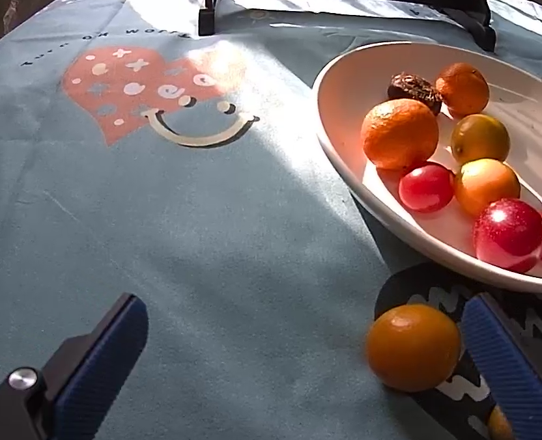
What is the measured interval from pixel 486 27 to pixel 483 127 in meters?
0.30

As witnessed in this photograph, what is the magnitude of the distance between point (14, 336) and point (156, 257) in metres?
0.09

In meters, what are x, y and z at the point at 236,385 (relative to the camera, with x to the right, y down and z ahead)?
(-0.015, 0.069, 0.156)

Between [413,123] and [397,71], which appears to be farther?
[397,71]

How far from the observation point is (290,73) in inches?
12.70

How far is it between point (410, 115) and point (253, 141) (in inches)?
4.10

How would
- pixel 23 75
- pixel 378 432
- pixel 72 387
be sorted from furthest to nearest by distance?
pixel 23 75, pixel 378 432, pixel 72 387

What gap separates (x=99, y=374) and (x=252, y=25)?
15.49 inches

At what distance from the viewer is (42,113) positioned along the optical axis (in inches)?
10.22

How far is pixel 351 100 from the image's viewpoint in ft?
0.90

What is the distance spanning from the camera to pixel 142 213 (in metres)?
0.21

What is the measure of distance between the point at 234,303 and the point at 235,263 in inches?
0.86

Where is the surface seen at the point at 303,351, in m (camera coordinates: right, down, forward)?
(0.013, 0.058, 0.168)

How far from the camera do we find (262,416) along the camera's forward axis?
148 mm

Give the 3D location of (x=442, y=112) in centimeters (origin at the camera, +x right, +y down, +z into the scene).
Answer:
(13.4, -8.4, 28.7)

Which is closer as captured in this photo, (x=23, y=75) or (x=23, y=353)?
(x=23, y=353)

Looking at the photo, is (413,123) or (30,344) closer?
(30,344)

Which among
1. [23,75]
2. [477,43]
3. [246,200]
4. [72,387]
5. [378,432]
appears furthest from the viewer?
[477,43]

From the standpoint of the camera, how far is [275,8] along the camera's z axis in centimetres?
43.8

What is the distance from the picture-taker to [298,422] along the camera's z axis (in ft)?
0.48

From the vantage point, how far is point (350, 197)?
22.9cm

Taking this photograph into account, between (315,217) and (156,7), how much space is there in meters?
0.38

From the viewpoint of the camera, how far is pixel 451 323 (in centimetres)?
14.6
